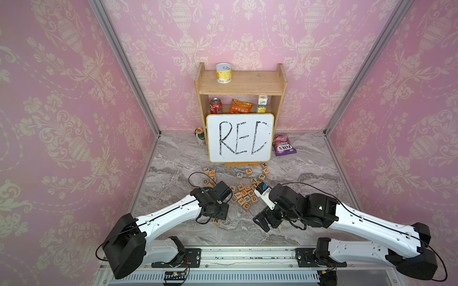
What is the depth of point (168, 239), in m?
0.64
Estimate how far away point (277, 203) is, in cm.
51.9
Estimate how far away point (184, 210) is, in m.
0.52
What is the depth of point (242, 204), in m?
0.88
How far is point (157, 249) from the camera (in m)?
0.54
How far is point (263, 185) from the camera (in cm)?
61.3
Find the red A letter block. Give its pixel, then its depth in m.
(248, 172), 0.994 m
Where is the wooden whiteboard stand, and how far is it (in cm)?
(255, 165), 100.9 cm
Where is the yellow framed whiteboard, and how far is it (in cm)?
(249, 141), 95.5 cm
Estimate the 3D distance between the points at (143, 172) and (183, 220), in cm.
69.2
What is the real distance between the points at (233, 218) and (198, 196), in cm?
35.9
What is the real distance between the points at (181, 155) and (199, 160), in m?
0.12
